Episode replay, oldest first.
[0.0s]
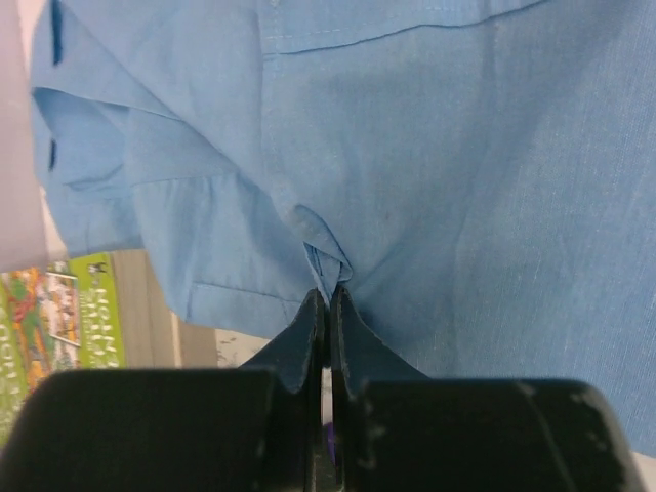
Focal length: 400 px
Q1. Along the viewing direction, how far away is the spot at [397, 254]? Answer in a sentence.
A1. Along the camera's viewing axis, the spot at [397, 254] is 0.153 m out.

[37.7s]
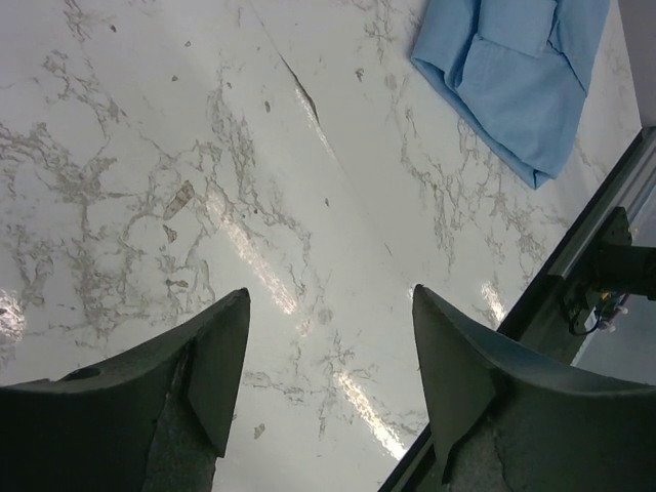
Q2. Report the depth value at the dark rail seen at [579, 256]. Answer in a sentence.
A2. The depth at the dark rail seen at [579, 256] is 0.512 m.

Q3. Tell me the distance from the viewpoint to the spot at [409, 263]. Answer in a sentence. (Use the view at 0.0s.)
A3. The depth of the spot at [409, 263] is 0.153 m.

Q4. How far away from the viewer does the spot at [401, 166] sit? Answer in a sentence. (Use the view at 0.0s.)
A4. In camera coordinates, the spot at [401, 166] has a depth of 0.148 m.

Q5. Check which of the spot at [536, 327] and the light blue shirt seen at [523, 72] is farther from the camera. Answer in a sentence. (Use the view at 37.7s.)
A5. Comparing the light blue shirt seen at [523, 72] and the spot at [536, 327], the more distant object is the spot at [536, 327].

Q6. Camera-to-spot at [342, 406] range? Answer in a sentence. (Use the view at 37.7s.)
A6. The spot at [342, 406] sits 0.323 m from the camera.

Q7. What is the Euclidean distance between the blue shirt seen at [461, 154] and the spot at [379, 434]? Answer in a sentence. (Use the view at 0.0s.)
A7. Going straight from the blue shirt seen at [461, 154] to the spot at [379, 434] covers 0.127 m.

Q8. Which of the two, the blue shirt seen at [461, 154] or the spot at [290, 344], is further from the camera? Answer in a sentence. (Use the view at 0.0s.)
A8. Checking the blue shirt seen at [461, 154] against the spot at [290, 344], the farther from the camera turns out to be the blue shirt seen at [461, 154].

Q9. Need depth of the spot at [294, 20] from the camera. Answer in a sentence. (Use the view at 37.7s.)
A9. Seen from the camera, the spot at [294, 20] lies at a depth of 0.274 m.

